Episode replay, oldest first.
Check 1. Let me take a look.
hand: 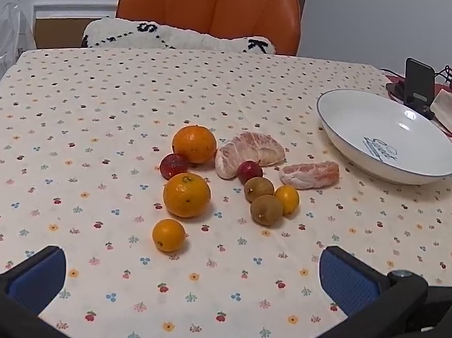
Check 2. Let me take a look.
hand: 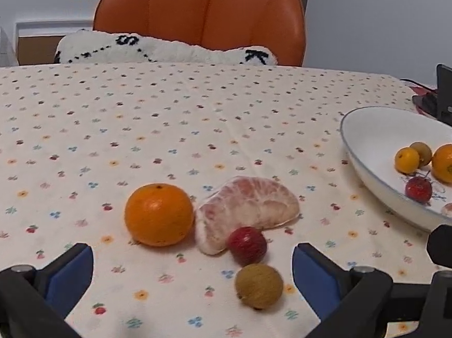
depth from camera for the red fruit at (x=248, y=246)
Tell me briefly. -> 22.8 cm.
